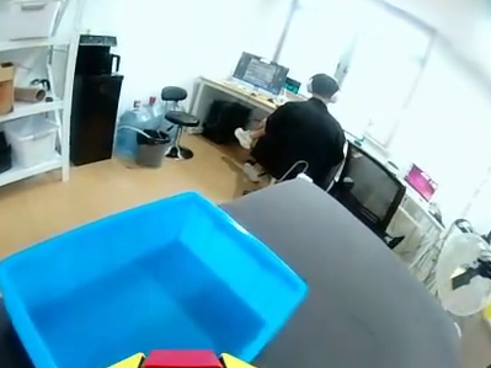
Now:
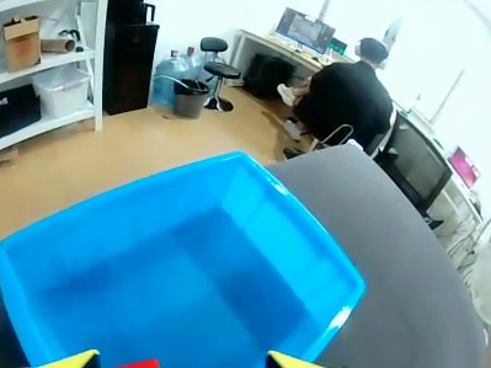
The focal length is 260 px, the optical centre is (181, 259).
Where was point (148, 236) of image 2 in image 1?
[118, 265]
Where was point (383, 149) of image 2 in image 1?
[338, 179]
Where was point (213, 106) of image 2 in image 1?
[174, 154]
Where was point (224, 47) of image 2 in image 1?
[184, 95]
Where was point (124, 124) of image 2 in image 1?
[90, 175]
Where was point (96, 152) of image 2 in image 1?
[64, 202]
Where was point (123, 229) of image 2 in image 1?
[98, 257]
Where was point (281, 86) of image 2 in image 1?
[238, 130]
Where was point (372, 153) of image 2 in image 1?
[328, 185]
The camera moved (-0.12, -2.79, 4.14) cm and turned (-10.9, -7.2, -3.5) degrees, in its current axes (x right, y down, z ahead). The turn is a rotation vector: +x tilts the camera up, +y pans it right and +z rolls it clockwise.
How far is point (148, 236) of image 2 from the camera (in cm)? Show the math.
Same point in image 1: (118, 265)
Lens distortion: small
Corrected for the turn = (118, 265) rotated by (10.9, 7.2, 3.5) degrees = (152, 213)
Disparity in y = 213 − 236 = -23 px
Pixels from centre = 213 − 259 = -46 px
Depth = (focal length × move down − pixels from centre × move ahead) / disparity = (260 × (-2.79) − (-46) × 4.14) / (-23) = (-725.4 − (-190.44)) / (-23) = -534.96 / (-23) = 23.3 cm
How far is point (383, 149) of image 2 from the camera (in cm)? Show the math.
Same point in image 1: (338, 179)
Lens distortion: too large to triangulate
Depth by eye ≈ 108.9 cm
